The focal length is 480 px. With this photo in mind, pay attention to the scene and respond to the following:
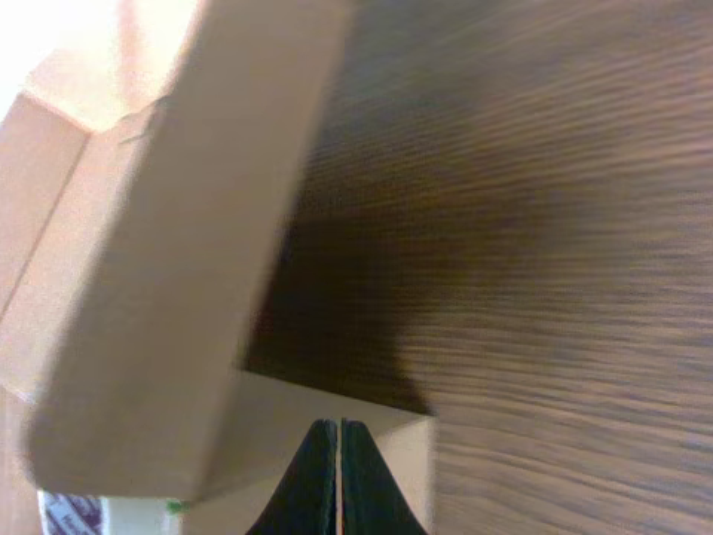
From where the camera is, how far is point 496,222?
0.527 feet

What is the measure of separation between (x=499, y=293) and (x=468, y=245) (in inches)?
0.77

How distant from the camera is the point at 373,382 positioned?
0.193m

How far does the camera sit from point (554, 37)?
0.490ft

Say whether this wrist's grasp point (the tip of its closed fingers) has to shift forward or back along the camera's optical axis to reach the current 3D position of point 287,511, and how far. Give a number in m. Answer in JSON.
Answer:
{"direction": "back", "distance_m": 0.035}

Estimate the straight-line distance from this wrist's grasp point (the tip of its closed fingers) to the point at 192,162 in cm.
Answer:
6.6

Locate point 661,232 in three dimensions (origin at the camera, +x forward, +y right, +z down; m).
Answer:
(0.130, 0.081, -0.009)

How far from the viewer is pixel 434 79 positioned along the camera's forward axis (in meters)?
0.178

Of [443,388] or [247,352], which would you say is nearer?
[443,388]

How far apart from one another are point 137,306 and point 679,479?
0.457 ft

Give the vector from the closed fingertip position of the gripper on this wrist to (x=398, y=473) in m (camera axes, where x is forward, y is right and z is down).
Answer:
(0.072, 0.018, 0.037)

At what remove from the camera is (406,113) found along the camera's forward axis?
185mm

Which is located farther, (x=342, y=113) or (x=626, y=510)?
(x=342, y=113)

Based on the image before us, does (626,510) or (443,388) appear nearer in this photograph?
(626,510)

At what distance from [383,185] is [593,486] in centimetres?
12.3

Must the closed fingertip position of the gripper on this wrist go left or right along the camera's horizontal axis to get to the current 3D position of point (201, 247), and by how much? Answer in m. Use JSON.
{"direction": "left", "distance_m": 0.030}

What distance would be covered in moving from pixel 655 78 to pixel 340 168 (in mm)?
116

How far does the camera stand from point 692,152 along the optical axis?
0.126m

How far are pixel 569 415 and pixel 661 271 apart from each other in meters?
0.049

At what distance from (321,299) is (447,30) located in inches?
4.62

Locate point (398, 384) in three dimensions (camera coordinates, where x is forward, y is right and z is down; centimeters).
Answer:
(18.5, 1.6, 4.4)

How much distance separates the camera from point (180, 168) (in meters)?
0.100

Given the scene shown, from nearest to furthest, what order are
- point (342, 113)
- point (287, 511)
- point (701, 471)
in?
point (287, 511), point (701, 471), point (342, 113)

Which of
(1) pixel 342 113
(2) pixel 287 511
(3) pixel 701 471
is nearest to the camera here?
(2) pixel 287 511

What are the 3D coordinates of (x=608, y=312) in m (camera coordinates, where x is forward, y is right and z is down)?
(0.138, 0.071, 0.013)

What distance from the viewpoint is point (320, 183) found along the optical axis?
0.215m

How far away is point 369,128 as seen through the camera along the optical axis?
0.197 m
